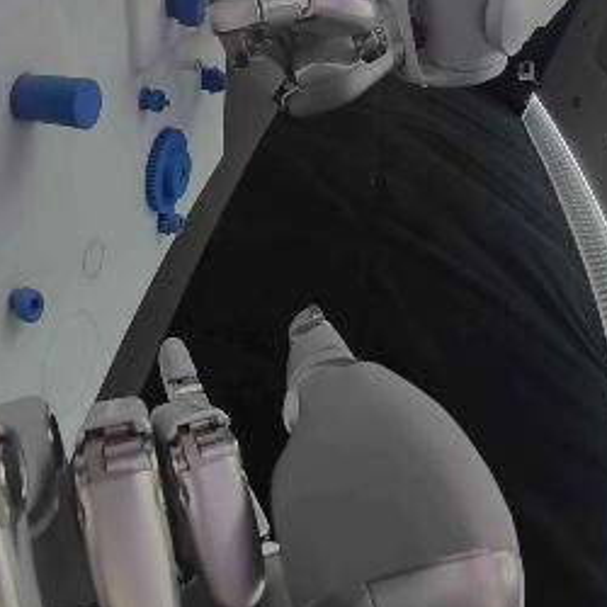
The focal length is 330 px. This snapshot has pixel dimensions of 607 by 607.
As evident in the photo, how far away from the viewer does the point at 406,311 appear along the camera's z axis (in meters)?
0.915

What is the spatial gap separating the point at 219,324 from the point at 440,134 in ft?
4.979

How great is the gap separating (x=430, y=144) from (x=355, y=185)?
676mm

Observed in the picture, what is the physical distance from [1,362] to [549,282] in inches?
68.33

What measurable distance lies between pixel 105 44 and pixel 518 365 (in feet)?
3.902

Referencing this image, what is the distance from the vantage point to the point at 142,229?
25.8cm

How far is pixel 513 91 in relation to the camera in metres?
2.504

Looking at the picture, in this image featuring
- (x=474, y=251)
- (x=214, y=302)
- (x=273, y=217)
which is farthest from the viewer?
(x=474, y=251)

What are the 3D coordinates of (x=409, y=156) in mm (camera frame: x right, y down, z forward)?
(466, -529, 1373)

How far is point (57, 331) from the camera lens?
0.169 meters

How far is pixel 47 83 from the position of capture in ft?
0.310

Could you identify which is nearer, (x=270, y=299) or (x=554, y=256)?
(x=270, y=299)

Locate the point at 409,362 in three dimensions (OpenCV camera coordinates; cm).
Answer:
(28.2, 12.1, 83.6)

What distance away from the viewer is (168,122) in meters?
0.256

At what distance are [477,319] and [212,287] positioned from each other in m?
0.822

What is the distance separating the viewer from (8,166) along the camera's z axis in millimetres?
100

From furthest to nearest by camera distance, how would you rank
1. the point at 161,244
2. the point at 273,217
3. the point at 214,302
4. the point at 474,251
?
1. the point at 474,251
2. the point at 273,217
3. the point at 214,302
4. the point at 161,244

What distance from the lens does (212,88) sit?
294 millimetres

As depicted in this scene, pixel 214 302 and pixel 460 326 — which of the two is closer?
pixel 214 302

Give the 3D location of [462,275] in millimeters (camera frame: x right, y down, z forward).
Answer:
(555, -91, 1073)

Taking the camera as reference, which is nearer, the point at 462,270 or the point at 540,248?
the point at 462,270

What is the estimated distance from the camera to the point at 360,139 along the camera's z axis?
1.317 m

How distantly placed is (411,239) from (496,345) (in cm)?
40.0
